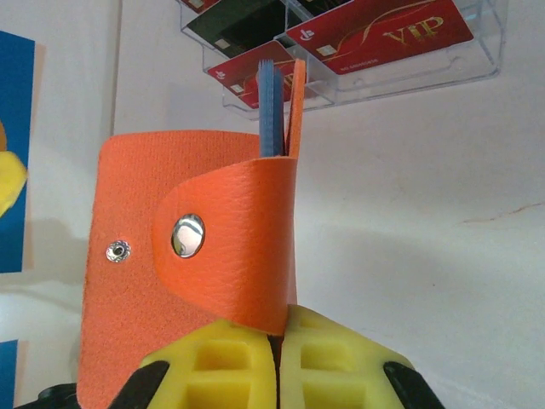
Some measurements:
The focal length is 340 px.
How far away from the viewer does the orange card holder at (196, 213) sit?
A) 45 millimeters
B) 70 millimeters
B)
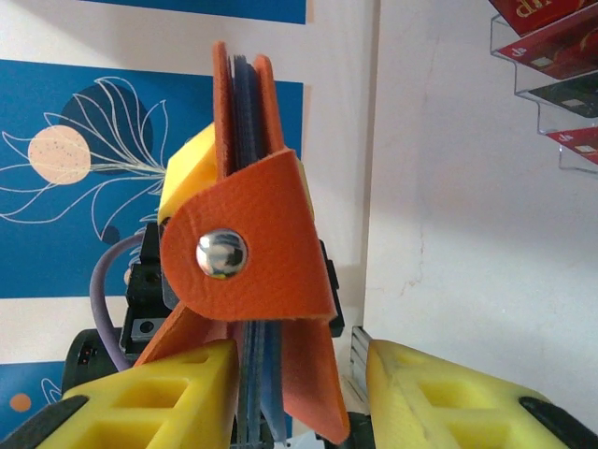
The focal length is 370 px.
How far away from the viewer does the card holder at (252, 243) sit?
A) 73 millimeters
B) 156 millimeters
A)
